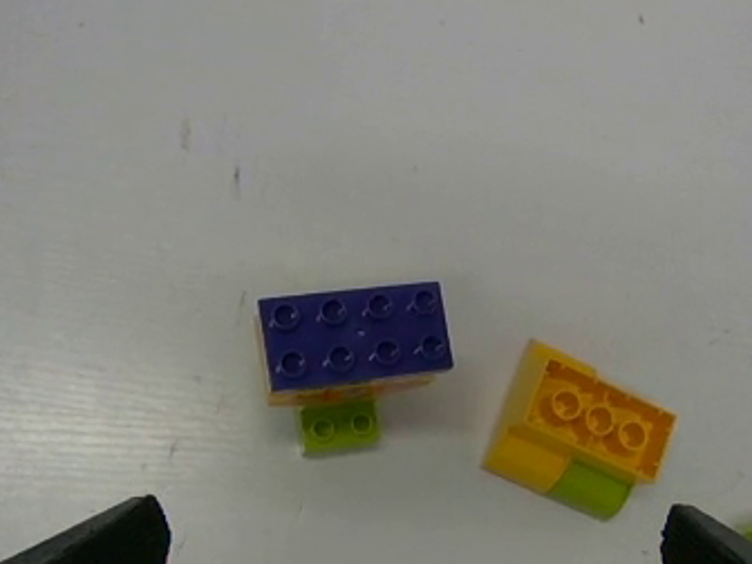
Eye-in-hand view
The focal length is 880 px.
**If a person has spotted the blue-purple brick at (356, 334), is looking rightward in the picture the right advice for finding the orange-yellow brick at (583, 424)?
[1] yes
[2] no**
1

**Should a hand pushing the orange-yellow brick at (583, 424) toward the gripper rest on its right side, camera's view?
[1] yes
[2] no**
1

